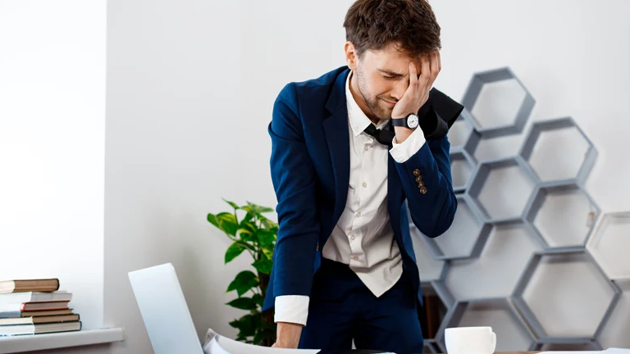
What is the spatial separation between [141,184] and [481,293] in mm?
1405

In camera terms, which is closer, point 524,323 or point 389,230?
point 389,230

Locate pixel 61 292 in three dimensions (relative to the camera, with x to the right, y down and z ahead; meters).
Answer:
(-0.83, 0.38, 1.96)

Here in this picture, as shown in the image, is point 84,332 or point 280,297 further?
point 84,332

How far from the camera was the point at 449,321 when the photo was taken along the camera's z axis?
236 cm

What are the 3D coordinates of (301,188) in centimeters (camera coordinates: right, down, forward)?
(-3, 3, 141)

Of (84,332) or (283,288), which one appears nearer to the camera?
(283,288)

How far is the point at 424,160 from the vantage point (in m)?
1.36

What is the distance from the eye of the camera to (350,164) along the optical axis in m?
1.50

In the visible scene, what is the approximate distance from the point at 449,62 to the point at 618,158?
786 mm

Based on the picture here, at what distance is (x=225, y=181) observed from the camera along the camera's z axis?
2.90 meters

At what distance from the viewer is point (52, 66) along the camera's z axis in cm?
227

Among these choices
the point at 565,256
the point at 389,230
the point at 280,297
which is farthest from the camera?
the point at 565,256

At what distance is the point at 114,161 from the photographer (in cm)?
218

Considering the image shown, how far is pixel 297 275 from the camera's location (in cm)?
130

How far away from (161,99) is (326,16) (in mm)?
948

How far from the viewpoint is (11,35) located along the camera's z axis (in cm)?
236

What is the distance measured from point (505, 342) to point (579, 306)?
0.32 meters

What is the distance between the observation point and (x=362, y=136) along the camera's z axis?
1.53 m

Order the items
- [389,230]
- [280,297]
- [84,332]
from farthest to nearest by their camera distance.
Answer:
1. [84,332]
2. [389,230]
3. [280,297]

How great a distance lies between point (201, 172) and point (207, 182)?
0.21 ft

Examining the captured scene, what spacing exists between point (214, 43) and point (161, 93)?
56 centimetres

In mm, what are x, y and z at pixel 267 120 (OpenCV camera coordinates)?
(-242, -287, 3037)
